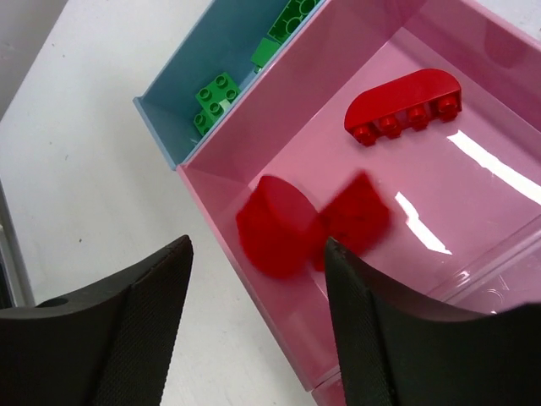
Q: If the gripper's shell got scuffed by the arched red brick at 406,106, which side, right or left in the camera's view, would the scuff least likely be on?
A: left
Q: Seen from the wrist camera, if a straight sideways move brings the gripper against the arched red brick at 406,106, which side of the arched red brick at 406,106, left or right, gets touched?
A: left
